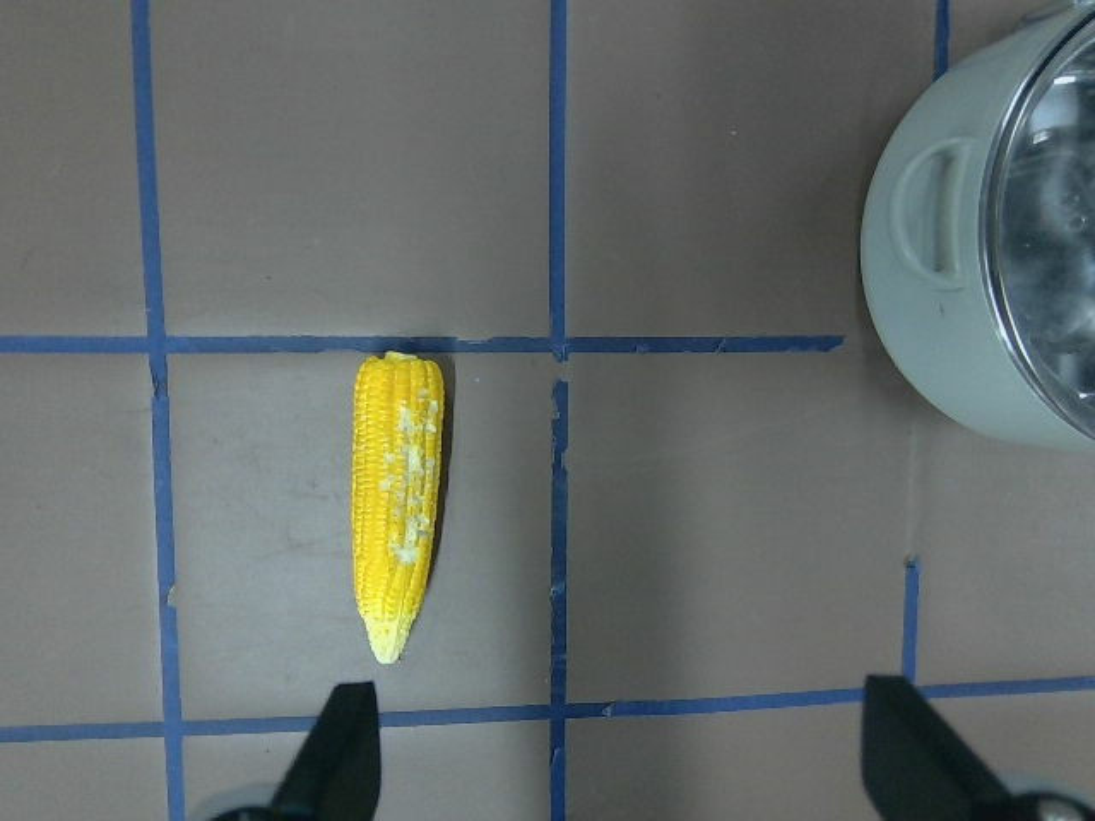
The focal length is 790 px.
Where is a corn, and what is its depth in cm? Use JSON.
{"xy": [401, 389], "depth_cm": 44.6}
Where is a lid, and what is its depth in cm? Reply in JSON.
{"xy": [1039, 230], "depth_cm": 47.8}
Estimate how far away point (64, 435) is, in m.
0.472
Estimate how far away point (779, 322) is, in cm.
50.8
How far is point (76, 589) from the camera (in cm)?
48.2
